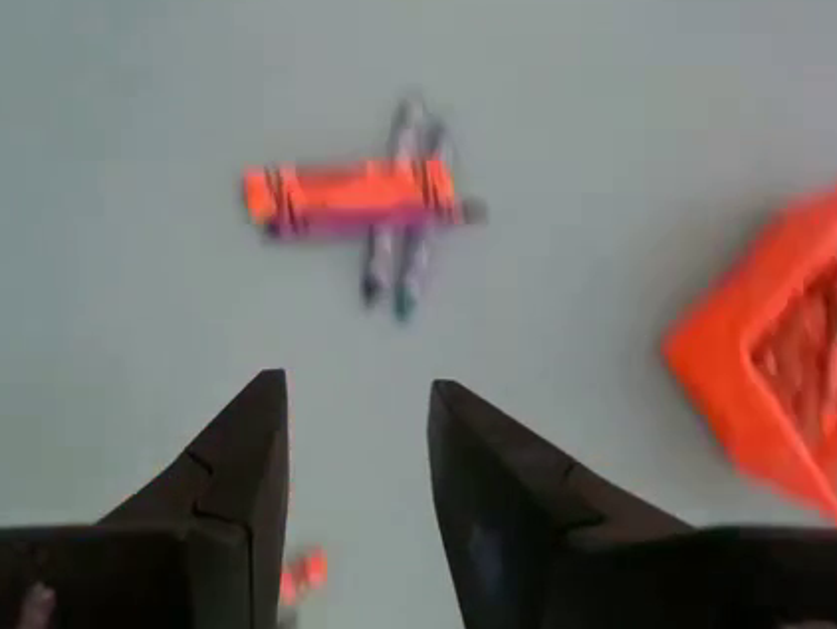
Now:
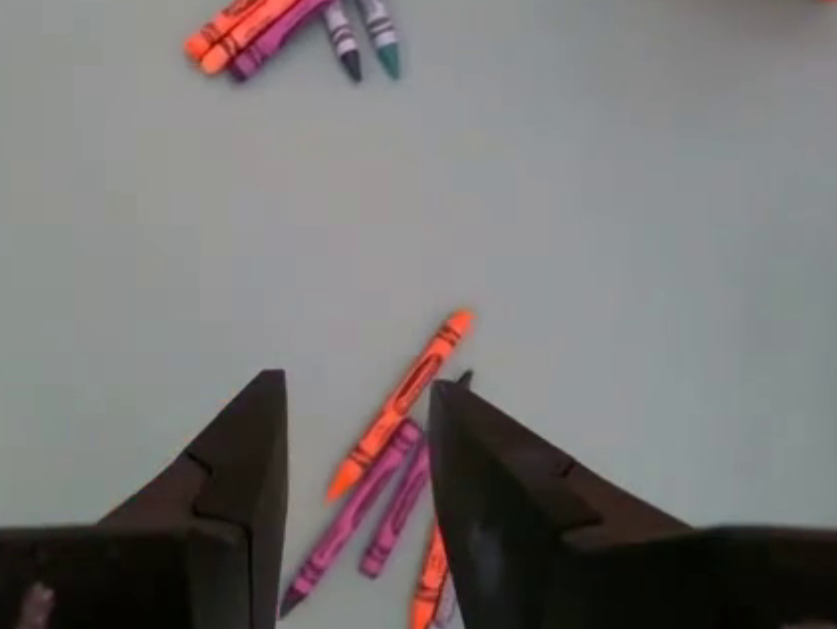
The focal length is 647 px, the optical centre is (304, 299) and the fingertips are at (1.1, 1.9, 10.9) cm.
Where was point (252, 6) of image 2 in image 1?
[324, 189]
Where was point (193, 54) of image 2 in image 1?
[246, 191]
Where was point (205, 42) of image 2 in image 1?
[264, 187]
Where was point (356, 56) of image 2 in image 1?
[378, 288]
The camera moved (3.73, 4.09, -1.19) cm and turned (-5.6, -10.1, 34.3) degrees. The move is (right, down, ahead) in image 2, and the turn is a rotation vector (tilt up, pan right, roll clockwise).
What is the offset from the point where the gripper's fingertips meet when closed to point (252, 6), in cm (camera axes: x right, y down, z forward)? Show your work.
In image 1: (324, 189)
Lens distortion: small
Without the rotation = (324, 189) rotated by (5.6, 10.1, -34.3) degrees = (347, 99)
Parallax in x = 347 - 252 = 95 px
Pixels from centre = 347 - 304 = 43 px
Depth = (focal length * move right - pixels from centre * move ahead) / parallax = (647 * 3.73 - 43 * (-1.19)) / 95 = (2413.31 - (-51.17)) / 95 = 2464.48 / 95 = 25.9 cm
Right of the camera = (x - centre x) * depth / focal length = (252 - 304) * 25.9 / 647 = -2.1 cm
Down from the camera = (y - centre y) * depth / focal length = (6 - 299) * 25.9 / 647 = -11.7 cm
Offset = (right, down, depth) - fingertips = (-2.1, -11.7, 25.9) - (1.1, 1.9, 10.9) = (-3.2, -13.6, 15.0) cm
If I closed now, would that point be between the fingertips? no
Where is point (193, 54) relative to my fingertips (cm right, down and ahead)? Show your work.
In image 1: (246, 191)
Lens distortion: small
Without the rotation = (246, 191) rotated by (5.6, 10.1, -34.3) degrees = (284, 149)
Parallax in y = 149 - 54 = 95 px
Pixels from centre = 149 - 299 = -150 px
Depth = (focal length * move down - pixels from centre * move ahead) / parallax = (647 * 4.09 - (-150) * (-1.19)) / 95 = (2646.23 - 178.5) / 95 = 2467.73 / 95 = 26.0 cm
Right of the camera = (x - centre x) * depth / focal length = (193 - 304) * 26.0 / 647 = -4.5 cm
Down from the camera = (y - centre y) * depth / focal length = (54 - 299) * 26.0 / 647 = -9.8 cm
Offset = (right, down, depth) - fingertips = (-4.5, -9.8, 26.0) - (1.1, 1.9, 10.9) = (-5.6, -11.7, 15.1) cm
If I closed now, would that point be between the fingertips? no
